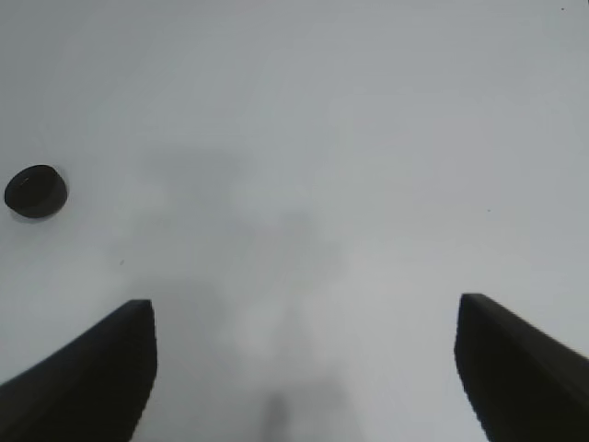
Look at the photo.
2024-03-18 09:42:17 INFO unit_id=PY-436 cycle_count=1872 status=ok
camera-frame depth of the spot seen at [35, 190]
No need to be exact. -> 0.39 metres
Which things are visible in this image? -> A small black disc-shaped object, a pale smooth surface, and two dark gripper fingers at the lower edges are visible.
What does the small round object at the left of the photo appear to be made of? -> It appears to be made of dark plastic or rubber, although the photo does not settle which.
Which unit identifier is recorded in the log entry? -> The recorded unit identifier is PY-436.
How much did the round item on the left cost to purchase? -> The photo does not show any price, so its cost cannot be determined.
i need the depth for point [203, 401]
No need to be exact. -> 0.32 metres
